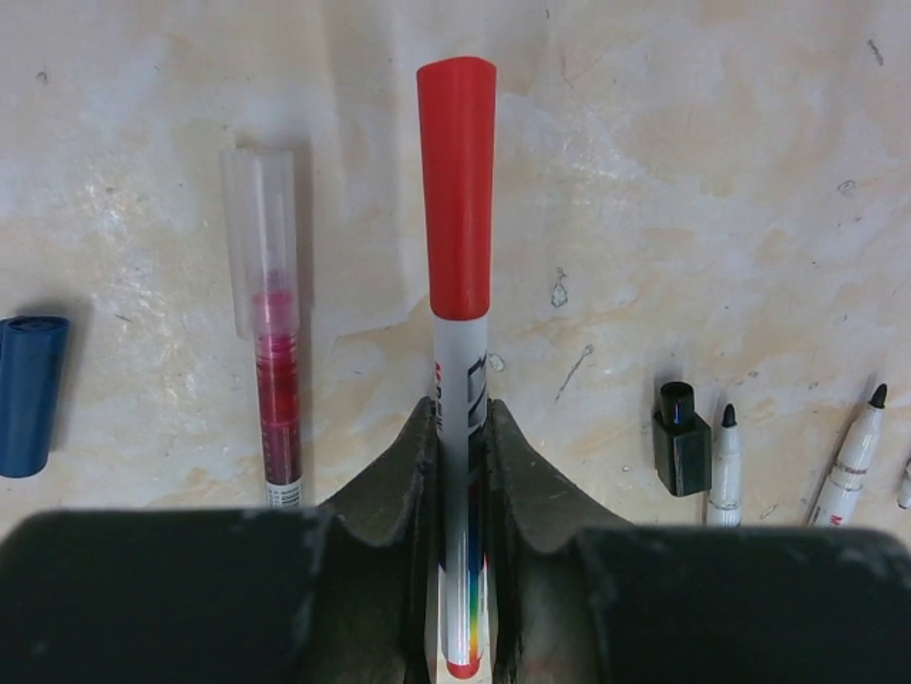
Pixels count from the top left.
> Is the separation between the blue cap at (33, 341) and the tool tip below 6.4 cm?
No.
